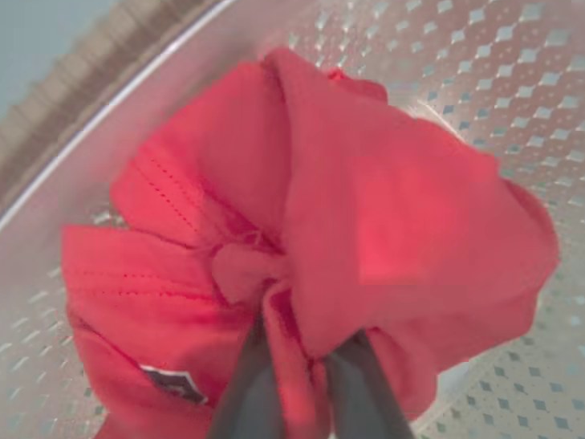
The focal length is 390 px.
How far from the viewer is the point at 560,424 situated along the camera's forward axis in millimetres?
153

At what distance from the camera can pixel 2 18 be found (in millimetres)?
232

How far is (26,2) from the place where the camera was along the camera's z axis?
23.2cm

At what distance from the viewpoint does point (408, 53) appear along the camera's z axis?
0.505 ft

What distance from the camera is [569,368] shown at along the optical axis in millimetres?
159

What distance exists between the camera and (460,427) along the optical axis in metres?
0.18

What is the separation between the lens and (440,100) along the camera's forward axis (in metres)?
0.17

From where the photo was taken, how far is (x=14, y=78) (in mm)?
233

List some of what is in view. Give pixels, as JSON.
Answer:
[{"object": "red clothing", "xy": [362, 224]}]
